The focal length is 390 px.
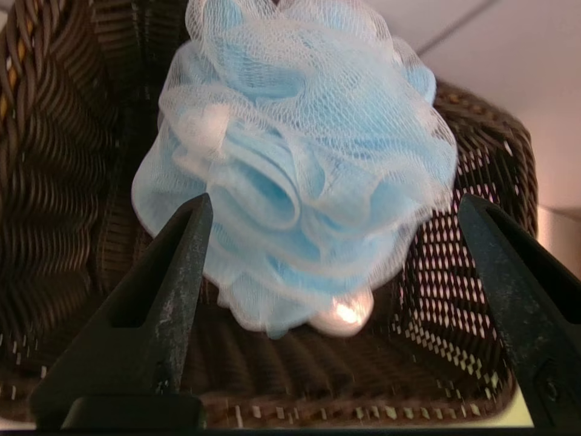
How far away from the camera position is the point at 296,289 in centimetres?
17.3

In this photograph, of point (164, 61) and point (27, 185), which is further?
point (164, 61)

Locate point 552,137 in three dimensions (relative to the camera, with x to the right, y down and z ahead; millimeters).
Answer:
(208, -64, 301)

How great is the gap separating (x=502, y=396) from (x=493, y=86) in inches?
7.85

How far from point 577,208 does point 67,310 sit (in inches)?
18.76

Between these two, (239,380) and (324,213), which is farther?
(239,380)

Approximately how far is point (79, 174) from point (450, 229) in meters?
0.258

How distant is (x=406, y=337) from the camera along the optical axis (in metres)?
0.300

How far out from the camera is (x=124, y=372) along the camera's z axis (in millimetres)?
64

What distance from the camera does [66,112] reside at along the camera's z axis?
0.192 metres

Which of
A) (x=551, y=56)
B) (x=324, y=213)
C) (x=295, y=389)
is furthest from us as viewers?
(x=551, y=56)

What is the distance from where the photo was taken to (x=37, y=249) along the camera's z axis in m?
0.178

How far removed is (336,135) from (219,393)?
0.413 feet

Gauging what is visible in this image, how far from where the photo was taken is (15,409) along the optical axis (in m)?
0.138

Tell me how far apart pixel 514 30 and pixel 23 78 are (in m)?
0.239

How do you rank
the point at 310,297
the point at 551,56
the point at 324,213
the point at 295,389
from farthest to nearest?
the point at 551,56, the point at 295,389, the point at 310,297, the point at 324,213

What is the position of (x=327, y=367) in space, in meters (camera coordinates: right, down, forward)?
(0.022, 0.088, 0.231)

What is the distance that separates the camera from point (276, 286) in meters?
0.172

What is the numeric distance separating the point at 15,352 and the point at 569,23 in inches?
11.70

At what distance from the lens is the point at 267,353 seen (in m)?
0.231

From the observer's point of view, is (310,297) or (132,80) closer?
(310,297)

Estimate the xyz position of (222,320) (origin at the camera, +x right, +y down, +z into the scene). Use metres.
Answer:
(-0.046, 0.069, 0.265)

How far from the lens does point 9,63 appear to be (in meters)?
0.155
